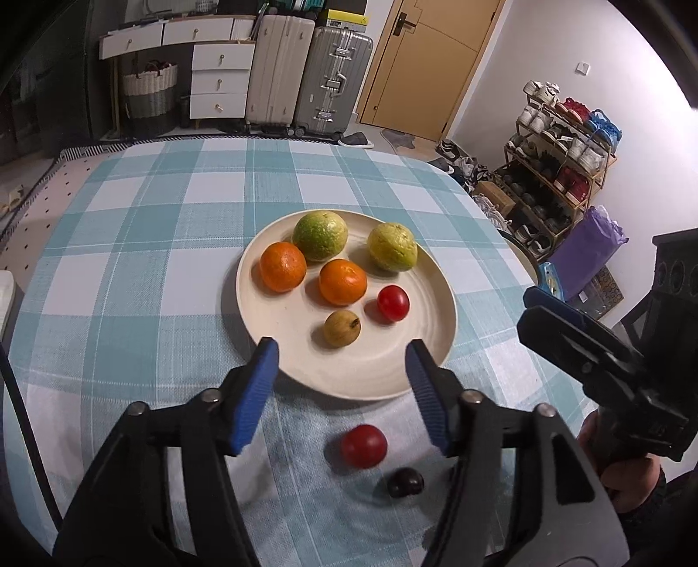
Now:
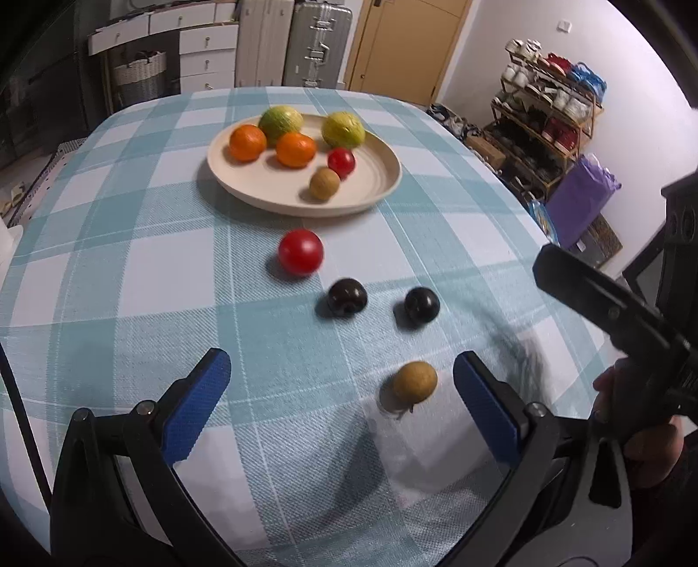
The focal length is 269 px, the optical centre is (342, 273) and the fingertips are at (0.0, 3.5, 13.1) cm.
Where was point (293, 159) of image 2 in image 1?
[339, 297]
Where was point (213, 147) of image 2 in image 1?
[243, 259]
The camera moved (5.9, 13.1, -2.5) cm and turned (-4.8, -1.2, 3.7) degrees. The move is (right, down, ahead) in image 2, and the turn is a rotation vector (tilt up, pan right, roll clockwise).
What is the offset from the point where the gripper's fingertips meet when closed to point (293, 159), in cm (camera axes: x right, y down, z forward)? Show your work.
In image 1: (339, 297)
Lens distortion: too large to triangulate
Estimated depth: about 27.8 cm
Right of the camera: about -5.4 cm
Down from the camera: about -12.8 cm
Offset = (right, down, depth) - fingertips = (-5.4, -12.8, 27.8) - (0.0, 3.5, 13.1) = (-5.4, -16.3, 14.7) cm
Would the fingertips close on that exact spot? no
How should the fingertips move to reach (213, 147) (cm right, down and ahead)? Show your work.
In image 1: (243, 259)
Lens distortion: too large to triangulate
Estimated depth: about 25.5 cm
Right of the camera: about -14.7 cm
Down from the camera: about -14.4 cm
Offset = (right, down, depth) - fingertips = (-14.7, -14.4, 25.5) - (0.0, 3.5, 13.1) = (-14.7, -17.9, 12.4) cm
Would the fingertips close on that exact spot? no
